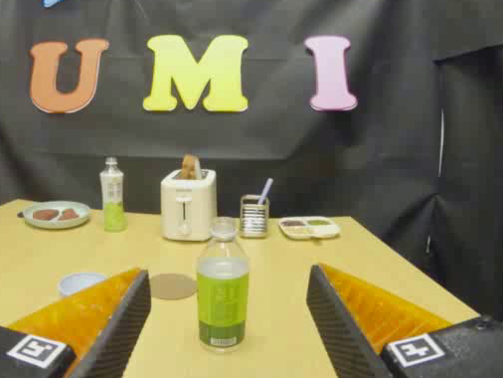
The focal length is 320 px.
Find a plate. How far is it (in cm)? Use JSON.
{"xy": [56, 215], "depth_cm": 81.9}
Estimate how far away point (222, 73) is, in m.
1.075
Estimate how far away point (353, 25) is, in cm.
104.6
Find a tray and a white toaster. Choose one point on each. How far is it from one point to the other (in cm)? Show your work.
Tray: at (309, 228), depth ≈ 80.8 cm
White toaster: at (188, 204), depth ≈ 75.2 cm
Offset across the image ≈ 32.3 cm
Depth offset = 80.8 - 75.2 = 5.6 cm
Straight-line distance = √(offset across the image² + depth offset²) = √(32.3² + 5.6²) = 32.8 cm
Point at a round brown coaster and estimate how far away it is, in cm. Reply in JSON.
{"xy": [172, 286], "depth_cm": 50.5}
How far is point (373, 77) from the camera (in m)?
1.045
